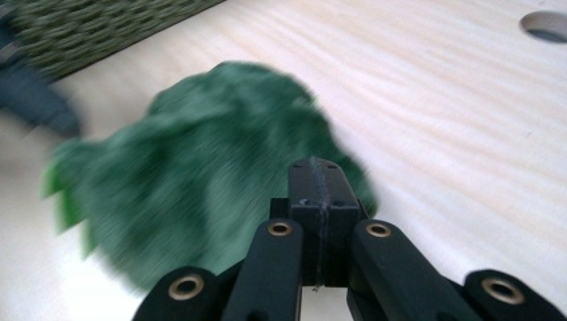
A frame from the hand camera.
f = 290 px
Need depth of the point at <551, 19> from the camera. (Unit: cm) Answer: Its depth is about 26.3 cm.
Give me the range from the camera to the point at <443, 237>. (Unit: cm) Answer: It's 16.3 cm away.
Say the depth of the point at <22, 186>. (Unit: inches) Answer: Maybe 8.7 in.
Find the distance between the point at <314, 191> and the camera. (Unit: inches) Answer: Around 3.2 in.
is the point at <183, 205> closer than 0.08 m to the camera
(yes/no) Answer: no
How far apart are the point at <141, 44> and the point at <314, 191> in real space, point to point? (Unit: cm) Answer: Roughly 31.3 cm in a straight line.
